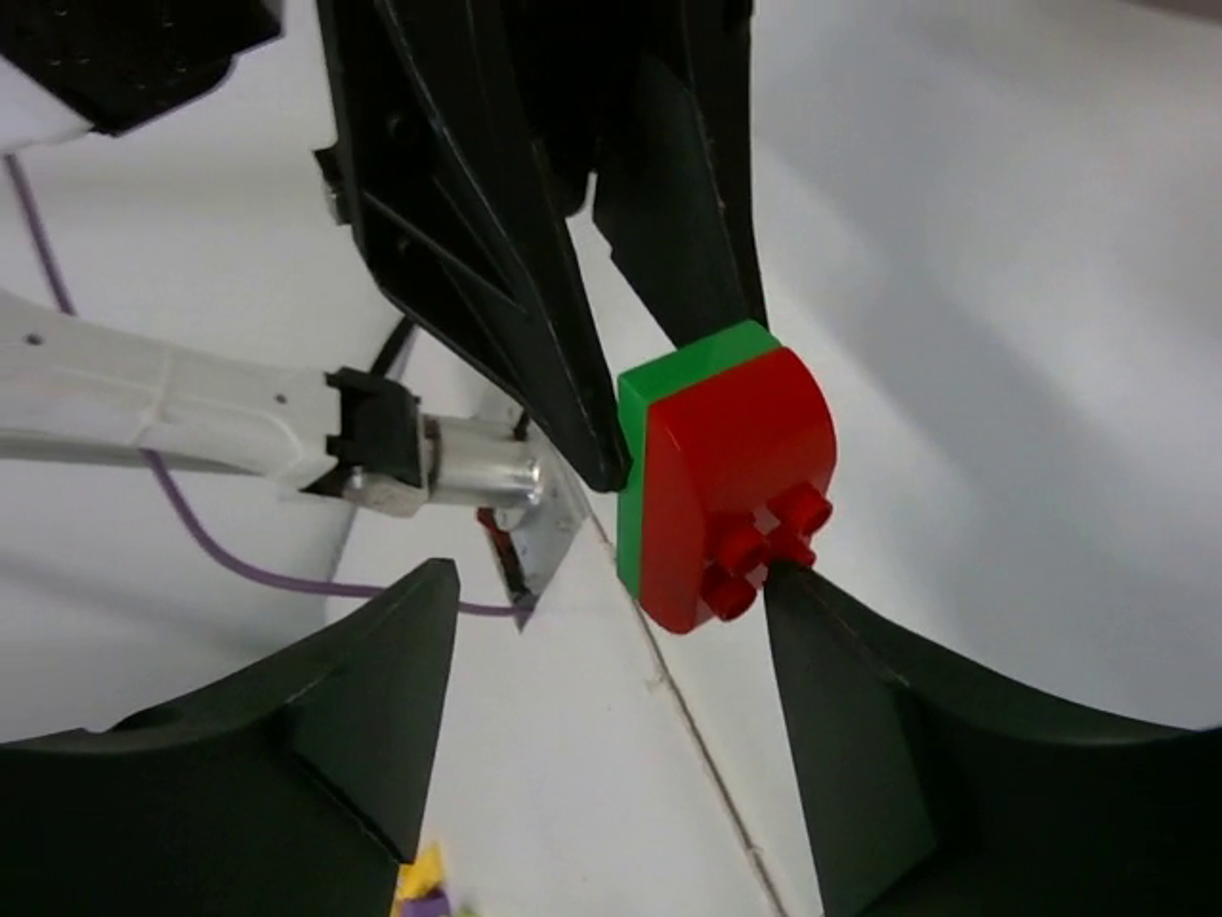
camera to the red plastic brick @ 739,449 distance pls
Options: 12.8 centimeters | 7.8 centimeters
12.8 centimeters
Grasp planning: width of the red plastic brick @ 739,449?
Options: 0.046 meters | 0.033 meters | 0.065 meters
0.033 meters
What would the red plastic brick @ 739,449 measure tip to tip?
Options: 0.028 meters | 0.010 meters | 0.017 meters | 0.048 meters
0.048 meters
